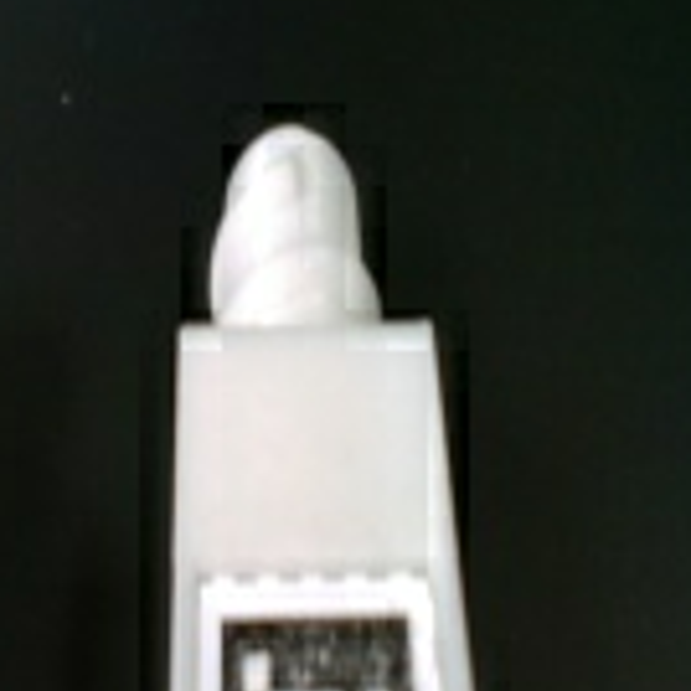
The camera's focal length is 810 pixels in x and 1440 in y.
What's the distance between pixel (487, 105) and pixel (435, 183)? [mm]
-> 16 mm.
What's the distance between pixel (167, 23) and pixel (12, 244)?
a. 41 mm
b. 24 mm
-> a.
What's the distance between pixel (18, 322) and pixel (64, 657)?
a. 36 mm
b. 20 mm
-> a.
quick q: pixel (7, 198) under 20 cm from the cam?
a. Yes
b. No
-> a.
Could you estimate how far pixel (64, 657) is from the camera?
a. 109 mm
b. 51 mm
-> a.
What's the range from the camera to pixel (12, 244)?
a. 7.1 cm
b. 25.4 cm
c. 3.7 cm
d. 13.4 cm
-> d.
